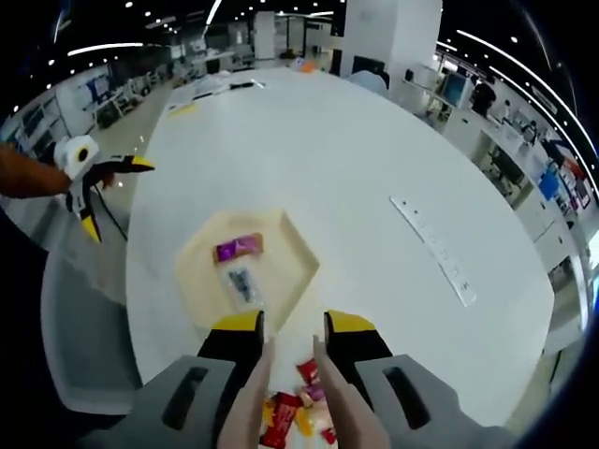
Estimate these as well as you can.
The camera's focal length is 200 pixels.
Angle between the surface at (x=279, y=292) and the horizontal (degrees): 2
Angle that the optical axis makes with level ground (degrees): 54
